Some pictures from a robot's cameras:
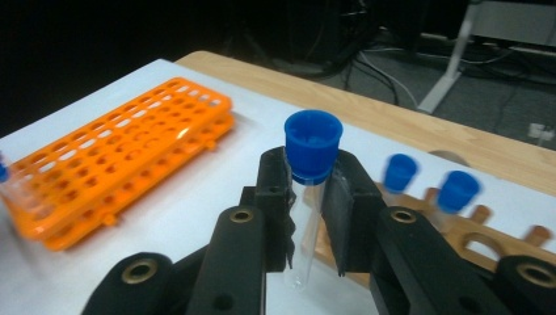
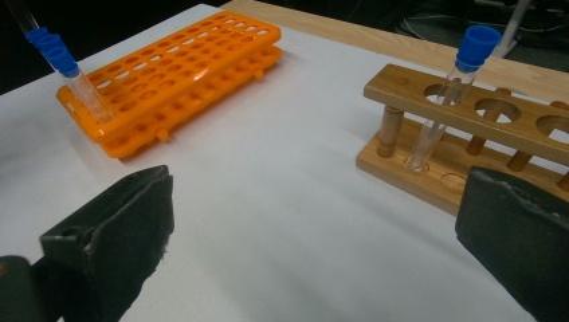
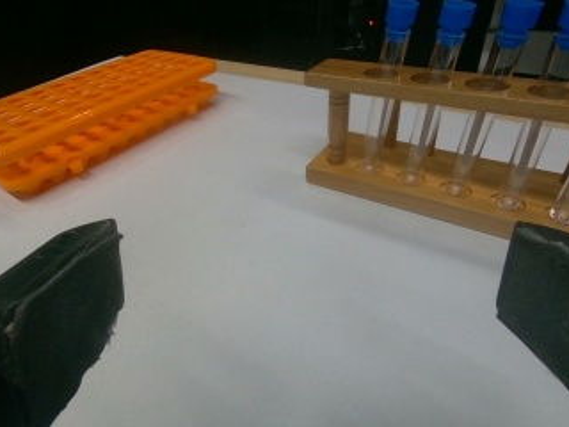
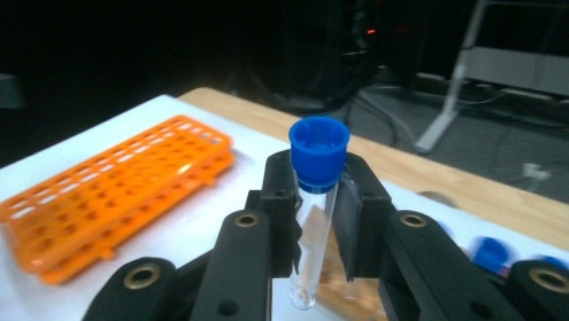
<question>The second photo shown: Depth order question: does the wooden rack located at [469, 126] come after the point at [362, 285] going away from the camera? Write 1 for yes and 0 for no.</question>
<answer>0</answer>
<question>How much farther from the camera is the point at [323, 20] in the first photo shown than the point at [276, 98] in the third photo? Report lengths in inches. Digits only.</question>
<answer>39.7</answer>
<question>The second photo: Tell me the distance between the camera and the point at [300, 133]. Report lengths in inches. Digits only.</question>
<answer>11.7</answer>
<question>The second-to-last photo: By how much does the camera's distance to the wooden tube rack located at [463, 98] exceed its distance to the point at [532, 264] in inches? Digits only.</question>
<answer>5.3</answer>
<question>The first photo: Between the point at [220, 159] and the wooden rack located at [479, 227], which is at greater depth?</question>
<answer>point at [220, 159]</answer>
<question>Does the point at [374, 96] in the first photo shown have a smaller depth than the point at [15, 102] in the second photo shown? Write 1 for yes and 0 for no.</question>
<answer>0</answer>
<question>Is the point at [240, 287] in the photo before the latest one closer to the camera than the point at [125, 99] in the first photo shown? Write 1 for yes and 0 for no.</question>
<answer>1</answer>
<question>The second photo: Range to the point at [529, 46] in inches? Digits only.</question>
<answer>55.6</answer>
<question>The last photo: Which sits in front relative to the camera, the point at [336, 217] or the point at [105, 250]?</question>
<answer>point at [336, 217]</answer>
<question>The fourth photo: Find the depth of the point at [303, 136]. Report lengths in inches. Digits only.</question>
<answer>3.1</answer>
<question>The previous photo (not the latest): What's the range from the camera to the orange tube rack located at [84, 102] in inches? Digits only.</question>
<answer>13.6</answer>
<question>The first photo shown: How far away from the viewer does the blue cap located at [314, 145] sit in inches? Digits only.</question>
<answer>2.8</answer>
